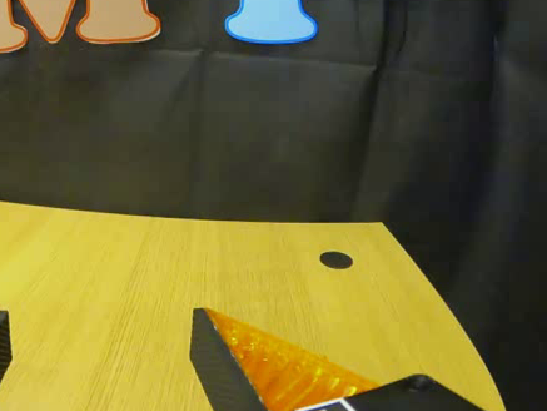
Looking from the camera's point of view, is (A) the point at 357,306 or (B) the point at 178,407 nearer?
(B) the point at 178,407

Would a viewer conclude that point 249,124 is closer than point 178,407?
No

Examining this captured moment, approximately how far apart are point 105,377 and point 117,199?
439mm

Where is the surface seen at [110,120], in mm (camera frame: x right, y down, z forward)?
(-271, -165, 646)

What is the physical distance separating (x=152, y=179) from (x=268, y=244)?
243mm

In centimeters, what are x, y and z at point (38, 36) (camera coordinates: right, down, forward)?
(-37.2, -32.7, 55.3)

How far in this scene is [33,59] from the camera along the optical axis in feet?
1.863

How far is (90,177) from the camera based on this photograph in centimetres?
68.2

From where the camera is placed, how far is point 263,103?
68.3 centimetres

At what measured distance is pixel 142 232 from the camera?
2.172 ft

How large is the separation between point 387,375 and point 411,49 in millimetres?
593

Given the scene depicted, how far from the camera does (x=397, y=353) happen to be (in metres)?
0.460

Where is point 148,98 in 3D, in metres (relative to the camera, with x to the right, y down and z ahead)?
(-0.201, -0.204, 0.642)

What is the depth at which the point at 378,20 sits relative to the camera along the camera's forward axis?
2.162 ft

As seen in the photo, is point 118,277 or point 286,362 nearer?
point 286,362

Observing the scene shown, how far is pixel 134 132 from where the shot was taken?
663mm

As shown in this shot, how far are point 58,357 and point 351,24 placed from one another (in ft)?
2.300

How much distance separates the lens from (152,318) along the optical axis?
17.95 inches

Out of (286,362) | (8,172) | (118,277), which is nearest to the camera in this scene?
(286,362)

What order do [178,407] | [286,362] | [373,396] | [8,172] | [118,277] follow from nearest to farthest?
[373,396], [286,362], [178,407], [118,277], [8,172]

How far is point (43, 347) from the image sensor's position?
0.362 m

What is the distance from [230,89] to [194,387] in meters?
0.513

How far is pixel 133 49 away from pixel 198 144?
0.701 ft
